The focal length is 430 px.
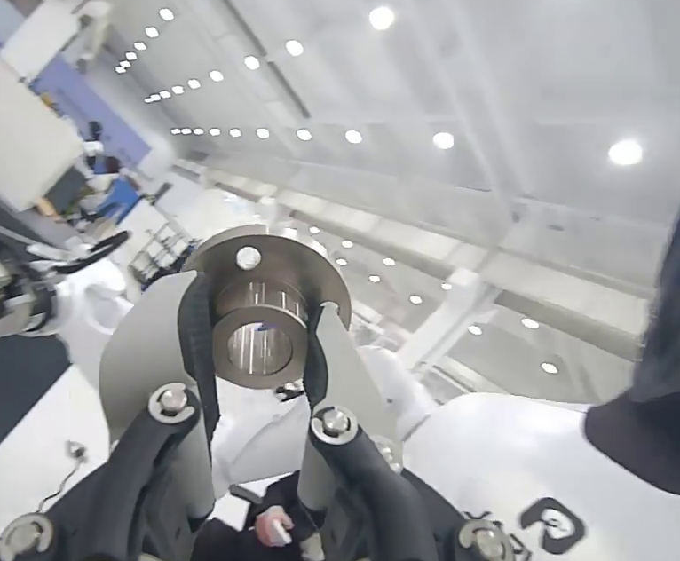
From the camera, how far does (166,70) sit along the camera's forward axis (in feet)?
23.695

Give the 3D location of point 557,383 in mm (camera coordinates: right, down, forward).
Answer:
(2755, 1334, 5877)

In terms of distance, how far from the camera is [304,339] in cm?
13.0

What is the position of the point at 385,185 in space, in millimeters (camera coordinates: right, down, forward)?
(714, -1532, 7295)

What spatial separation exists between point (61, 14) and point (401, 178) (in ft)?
18.505

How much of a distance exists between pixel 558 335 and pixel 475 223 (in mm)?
1875

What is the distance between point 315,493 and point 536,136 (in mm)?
5608

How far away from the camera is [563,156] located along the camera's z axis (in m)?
5.073

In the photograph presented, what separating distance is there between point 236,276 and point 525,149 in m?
5.750

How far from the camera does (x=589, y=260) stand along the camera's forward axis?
5561 millimetres

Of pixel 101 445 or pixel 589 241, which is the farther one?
pixel 589 241

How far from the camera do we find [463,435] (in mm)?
353

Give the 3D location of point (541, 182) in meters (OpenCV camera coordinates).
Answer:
(2.308, -1.128, 5.518)

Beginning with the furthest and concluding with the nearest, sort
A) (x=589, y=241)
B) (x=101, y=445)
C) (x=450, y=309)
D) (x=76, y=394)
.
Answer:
(x=450, y=309)
(x=589, y=241)
(x=76, y=394)
(x=101, y=445)

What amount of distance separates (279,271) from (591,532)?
0.257 meters

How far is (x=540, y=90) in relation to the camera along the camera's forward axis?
464.4cm

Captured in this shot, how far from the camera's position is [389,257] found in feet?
24.771

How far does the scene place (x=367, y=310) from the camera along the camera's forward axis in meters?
7.720

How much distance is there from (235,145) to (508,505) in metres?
8.565

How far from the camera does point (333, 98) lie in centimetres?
663.2

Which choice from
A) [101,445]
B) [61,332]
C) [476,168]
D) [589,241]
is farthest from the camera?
[476,168]

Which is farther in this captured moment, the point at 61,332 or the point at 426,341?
the point at 426,341

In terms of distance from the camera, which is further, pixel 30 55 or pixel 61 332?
pixel 30 55
